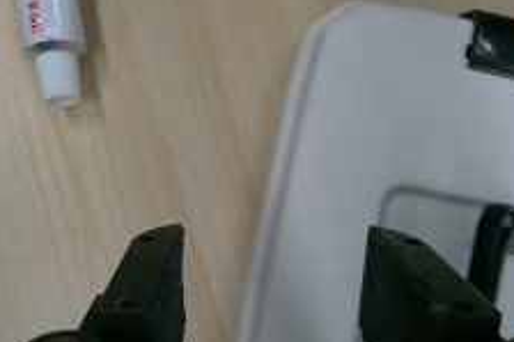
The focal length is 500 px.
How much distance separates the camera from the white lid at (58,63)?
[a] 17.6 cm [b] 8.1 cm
a
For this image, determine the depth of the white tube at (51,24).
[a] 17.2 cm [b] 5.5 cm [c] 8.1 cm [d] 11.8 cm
a
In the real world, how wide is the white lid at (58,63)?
1.4 cm
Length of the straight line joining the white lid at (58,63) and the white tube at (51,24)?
1.3 cm
